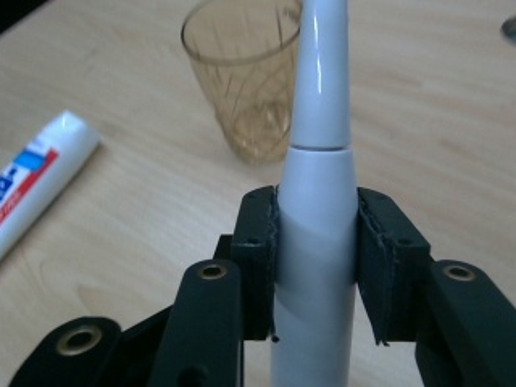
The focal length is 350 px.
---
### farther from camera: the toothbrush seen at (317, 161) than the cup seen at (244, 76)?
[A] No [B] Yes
[A] No

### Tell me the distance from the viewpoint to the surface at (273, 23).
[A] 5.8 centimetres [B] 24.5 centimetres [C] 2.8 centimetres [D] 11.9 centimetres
[B] 24.5 centimetres

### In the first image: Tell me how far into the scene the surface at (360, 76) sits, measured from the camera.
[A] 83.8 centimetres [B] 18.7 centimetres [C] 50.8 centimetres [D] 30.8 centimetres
[D] 30.8 centimetres

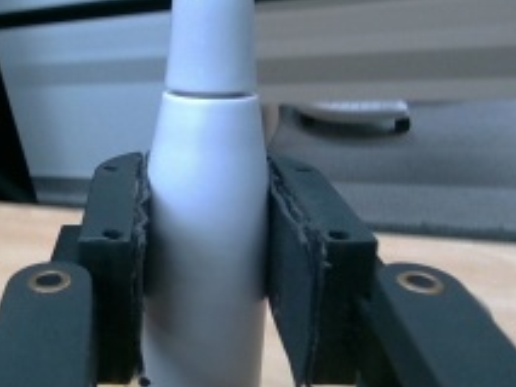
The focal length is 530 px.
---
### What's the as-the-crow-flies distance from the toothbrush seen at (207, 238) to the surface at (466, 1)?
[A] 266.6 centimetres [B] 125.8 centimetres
[B] 125.8 centimetres

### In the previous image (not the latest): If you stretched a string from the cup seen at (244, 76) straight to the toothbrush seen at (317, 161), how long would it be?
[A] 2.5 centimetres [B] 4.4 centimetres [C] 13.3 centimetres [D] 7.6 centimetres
[C] 13.3 centimetres

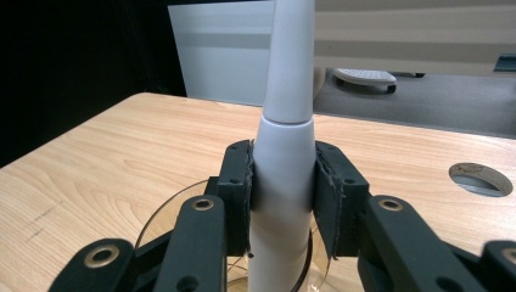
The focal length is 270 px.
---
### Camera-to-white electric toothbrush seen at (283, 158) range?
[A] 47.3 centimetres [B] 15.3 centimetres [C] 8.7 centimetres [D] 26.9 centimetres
[C] 8.7 centimetres

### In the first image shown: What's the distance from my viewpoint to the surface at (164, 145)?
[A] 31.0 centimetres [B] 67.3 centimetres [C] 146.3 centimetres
[A] 31.0 centimetres

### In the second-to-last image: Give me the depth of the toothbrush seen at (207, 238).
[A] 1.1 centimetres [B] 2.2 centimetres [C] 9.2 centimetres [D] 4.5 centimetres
[C] 9.2 centimetres

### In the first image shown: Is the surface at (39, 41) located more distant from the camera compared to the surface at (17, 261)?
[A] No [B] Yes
[B] Yes

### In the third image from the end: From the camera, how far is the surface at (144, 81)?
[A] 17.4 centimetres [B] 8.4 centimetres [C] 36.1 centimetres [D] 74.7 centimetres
[C] 36.1 centimetres

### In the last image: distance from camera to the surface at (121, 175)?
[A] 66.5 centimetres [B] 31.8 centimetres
[B] 31.8 centimetres

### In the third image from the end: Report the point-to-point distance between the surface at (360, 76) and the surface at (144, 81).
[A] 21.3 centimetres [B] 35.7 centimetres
[A] 21.3 centimetres

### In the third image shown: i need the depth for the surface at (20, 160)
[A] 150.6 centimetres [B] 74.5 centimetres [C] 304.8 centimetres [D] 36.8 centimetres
[D] 36.8 centimetres

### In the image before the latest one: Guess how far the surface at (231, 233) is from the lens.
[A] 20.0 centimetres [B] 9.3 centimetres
[B] 9.3 centimetres

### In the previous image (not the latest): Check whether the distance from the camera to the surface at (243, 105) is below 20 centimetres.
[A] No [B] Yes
[B] Yes

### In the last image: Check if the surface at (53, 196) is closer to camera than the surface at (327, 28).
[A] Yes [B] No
[A] Yes

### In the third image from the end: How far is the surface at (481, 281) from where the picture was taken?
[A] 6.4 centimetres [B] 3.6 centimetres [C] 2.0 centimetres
[A] 6.4 centimetres

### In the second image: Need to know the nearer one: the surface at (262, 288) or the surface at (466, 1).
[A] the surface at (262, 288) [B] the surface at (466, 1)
[A] the surface at (262, 288)

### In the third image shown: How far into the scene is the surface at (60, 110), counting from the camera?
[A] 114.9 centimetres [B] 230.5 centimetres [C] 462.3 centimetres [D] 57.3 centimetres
[A] 114.9 centimetres

